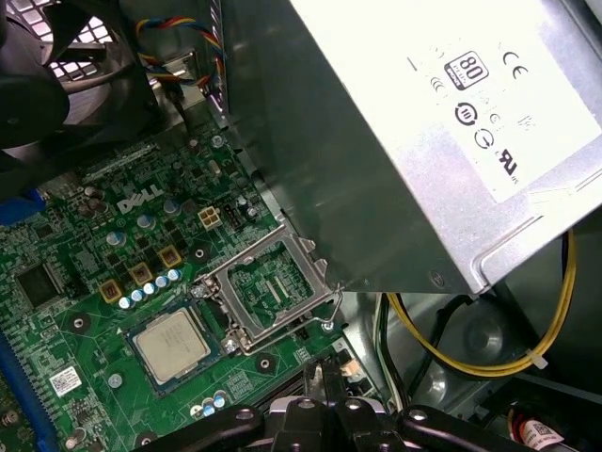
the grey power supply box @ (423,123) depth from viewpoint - 9.8 centimeters
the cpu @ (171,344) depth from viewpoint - 20.5 centimeters
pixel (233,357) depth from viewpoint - 21.5 centimeters
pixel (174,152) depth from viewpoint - 22.9 centimeters
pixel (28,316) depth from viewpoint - 20.1 centimeters
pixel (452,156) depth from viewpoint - 9.8 centimeters
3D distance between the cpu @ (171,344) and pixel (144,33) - 15.6 centimeters
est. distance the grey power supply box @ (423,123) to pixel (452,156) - 1.2 centimeters
